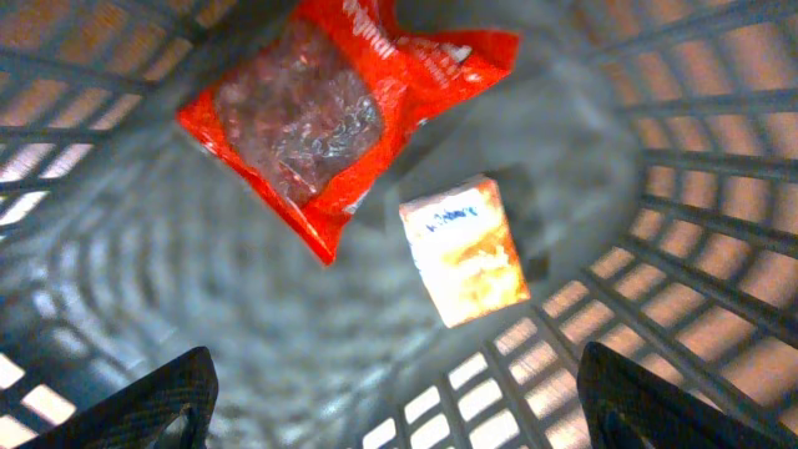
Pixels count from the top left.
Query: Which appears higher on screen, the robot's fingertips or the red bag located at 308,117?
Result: the red bag located at 308,117
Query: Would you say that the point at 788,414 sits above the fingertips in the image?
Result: no
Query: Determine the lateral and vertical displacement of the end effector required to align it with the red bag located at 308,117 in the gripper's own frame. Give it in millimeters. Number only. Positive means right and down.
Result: -39, -37
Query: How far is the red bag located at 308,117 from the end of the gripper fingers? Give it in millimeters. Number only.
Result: 120
